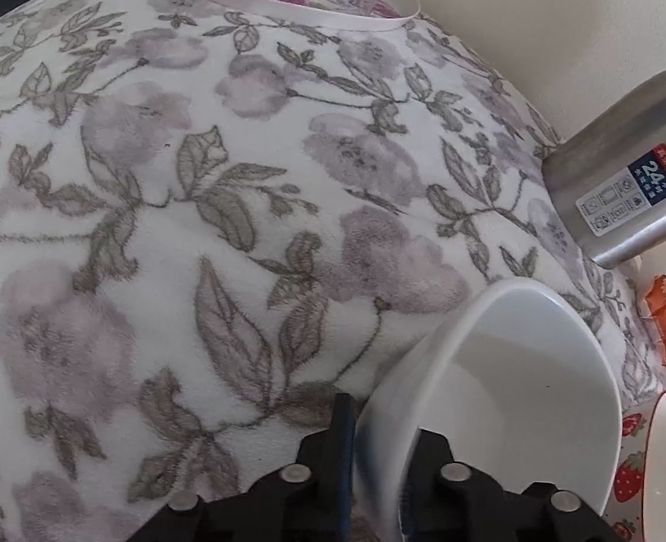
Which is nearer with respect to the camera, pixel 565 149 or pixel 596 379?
pixel 596 379

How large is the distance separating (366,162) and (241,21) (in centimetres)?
16.4

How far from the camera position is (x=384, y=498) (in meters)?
0.07

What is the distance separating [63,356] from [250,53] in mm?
209

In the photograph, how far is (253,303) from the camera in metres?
0.14

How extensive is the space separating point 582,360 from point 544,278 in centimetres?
10.6

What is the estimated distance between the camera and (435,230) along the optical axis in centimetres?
19.2

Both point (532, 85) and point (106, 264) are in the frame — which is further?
point (532, 85)

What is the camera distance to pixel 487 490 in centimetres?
6.1

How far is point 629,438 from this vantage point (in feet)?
0.43

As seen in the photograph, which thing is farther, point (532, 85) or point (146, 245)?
point (532, 85)

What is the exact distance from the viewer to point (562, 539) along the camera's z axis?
0.144 feet

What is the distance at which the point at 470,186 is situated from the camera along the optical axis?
225mm

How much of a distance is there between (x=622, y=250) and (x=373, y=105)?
236mm

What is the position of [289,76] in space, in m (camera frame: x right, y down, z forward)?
(-0.030, -0.127, 0.211)

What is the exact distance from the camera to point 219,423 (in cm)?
12.0

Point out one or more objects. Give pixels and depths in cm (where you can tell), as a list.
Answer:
- white bowl [488, 377]: 14.9 cm
- red-rimmed bowl [664, 472]

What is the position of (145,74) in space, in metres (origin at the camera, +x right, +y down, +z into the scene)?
(-0.115, -0.121, 0.175)
